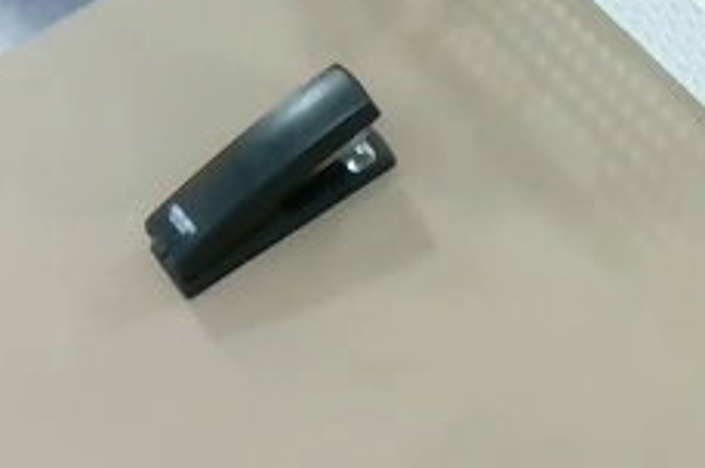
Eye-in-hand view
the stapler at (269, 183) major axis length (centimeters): 12
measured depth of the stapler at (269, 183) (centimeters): 47
